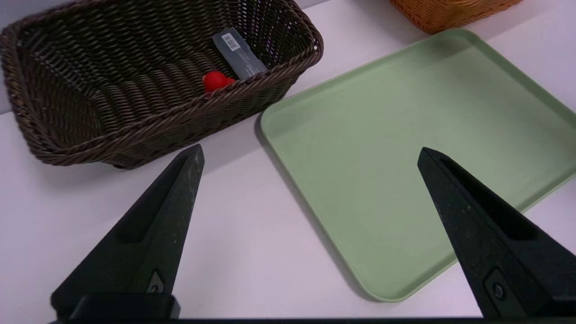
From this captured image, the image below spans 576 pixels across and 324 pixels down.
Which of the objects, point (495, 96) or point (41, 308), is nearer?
point (41, 308)

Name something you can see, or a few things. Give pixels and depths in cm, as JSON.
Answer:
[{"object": "grey flat box", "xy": [238, 53], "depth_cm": 39.6}, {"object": "green tray", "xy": [404, 134], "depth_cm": 37.8}]

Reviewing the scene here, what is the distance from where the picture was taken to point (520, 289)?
69 mm

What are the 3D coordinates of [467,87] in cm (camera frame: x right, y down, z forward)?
(26.1, -11.0, 41.8)

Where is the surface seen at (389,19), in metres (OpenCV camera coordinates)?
(0.172, -0.244, 0.488)

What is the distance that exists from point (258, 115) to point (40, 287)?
0.30 m

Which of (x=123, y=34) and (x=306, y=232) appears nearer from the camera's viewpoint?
(x=306, y=232)

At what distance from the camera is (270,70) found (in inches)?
11.55

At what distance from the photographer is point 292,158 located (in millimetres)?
357

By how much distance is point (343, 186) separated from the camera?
0.34m

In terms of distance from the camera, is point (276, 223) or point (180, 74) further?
point (180, 74)

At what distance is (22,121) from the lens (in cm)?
25.0

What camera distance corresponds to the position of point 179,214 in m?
0.10

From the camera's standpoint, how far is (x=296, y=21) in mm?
330

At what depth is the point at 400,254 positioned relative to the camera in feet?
1.00

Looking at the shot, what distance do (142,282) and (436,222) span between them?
326mm

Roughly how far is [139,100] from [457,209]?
0.39 m

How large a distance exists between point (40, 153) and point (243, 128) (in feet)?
0.68
